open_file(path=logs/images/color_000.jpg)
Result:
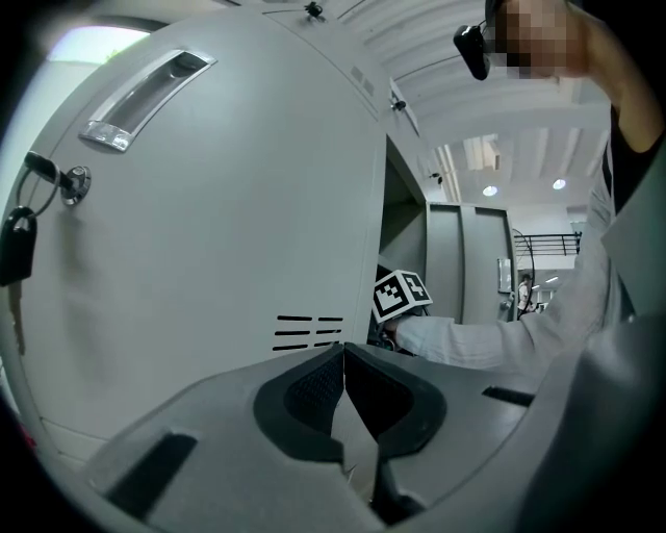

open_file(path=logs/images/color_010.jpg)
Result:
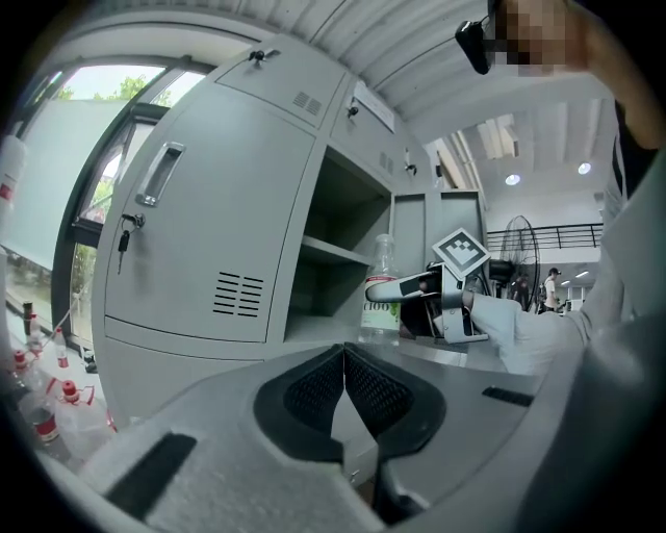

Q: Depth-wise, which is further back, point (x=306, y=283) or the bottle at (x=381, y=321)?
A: Point (x=306, y=283)
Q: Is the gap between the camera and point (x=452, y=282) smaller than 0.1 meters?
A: No
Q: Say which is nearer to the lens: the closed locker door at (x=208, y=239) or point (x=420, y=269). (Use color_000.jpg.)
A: The closed locker door at (x=208, y=239)
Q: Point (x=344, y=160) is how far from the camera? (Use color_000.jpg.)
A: 0.149 meters
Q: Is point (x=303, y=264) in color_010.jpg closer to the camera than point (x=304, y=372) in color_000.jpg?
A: No
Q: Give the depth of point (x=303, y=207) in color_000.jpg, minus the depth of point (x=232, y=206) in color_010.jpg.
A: -0.090 meters
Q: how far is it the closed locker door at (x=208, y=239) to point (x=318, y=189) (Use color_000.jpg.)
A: 0.092 meters
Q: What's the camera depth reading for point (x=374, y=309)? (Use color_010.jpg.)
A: 0.223 meters
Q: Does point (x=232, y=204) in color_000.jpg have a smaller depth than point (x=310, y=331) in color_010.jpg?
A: Yes
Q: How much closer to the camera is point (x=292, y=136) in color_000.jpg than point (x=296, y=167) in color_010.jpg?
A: 0.160 meters
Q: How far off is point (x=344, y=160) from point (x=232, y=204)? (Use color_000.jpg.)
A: 0.125 meters
